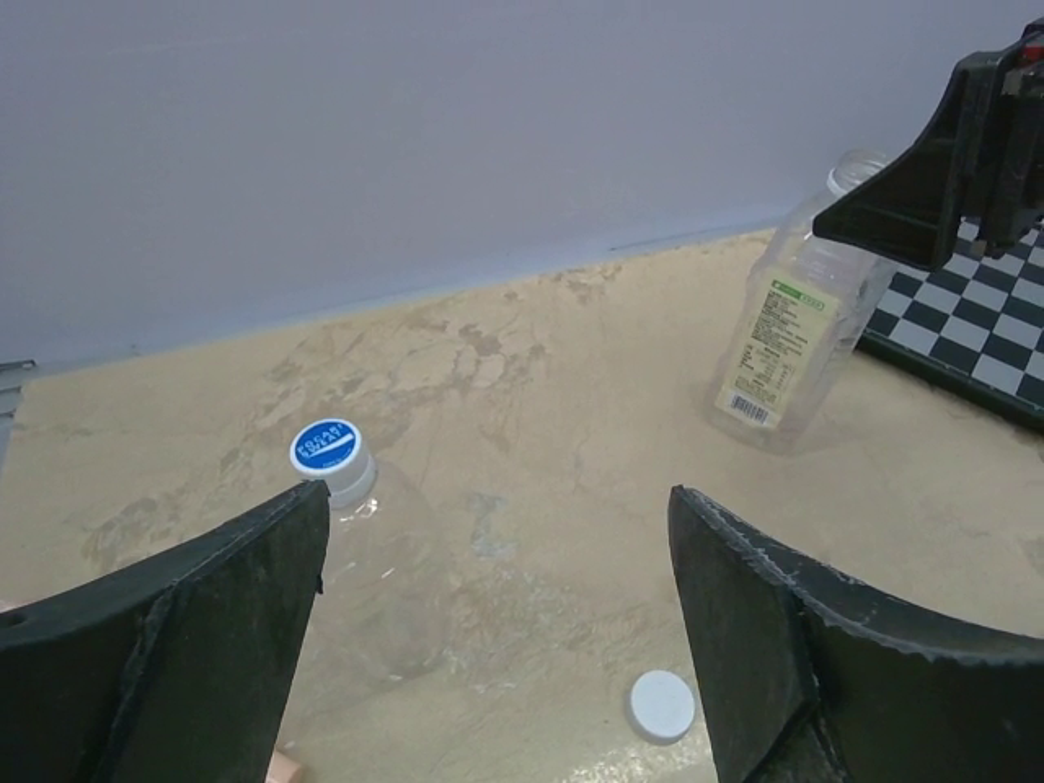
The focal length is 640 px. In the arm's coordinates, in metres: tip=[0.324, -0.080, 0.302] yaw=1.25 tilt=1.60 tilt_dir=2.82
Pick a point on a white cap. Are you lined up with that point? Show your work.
White cap: at (328, 449)
Going straight down, the gripper lands: below the picture
Error right in the picture ≈ -0.074 m
Error up in the picture ≈ 0.077 m
Picture right, in the arm's axes = (cos(yaw), sin(yaw)) = (cos(1.25), sin(1.25)) = (0.315, 0.949)
Picture up, in the arm's axes = (-sin(yaw), cos(yaw)) = (-0.949, 0.315)
Move = error right × picture right + error up × picture up = -0.074 × (0.315, 0.949) + 0.077 × (-0.949, 0.315) = (-0.096, -0.046) m
New position = tip + move = (0.324, -0.080) + (-0.096, -0.046) = (0.228, -0.126) m
Distance to move = √((-0.096)² + (-0.046)²) = 0.106 m
Lined up (within 0.02 m)? 0.106 ≥ 0.02, so no
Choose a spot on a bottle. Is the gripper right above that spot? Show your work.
Bottle: at (818, 289)
Going straight down, the gripper lands: below the picture
Error right in the picture ≈ 0.188 m
Error up in the picture ≈ 0.239 m
Picture right, in the arm's axes = (cos(yaw), sin(yaw)) = (cos(1.25), sin(1.25)) = (0.315, 0.949)
Picture up, in the arm's axes = (-sin(yaw), cos(yaw)) = (-0.949, 0.315)
Move = error right × picture right + error up × picture up = 0.188 × (0.315, 0.949) + 0.239 × (-0.949, 0.315) = (-0.168, 0.254) m
New position = tip + move = (0.324, -0.080) + (-0.168, 0.254) = (0.156, 0.174) m
Distance to move = √((-0.168)² + 0.254²) = 0.305 m
Lined up (within 0.02 m)? 0.305 ≥ 0.02, so no
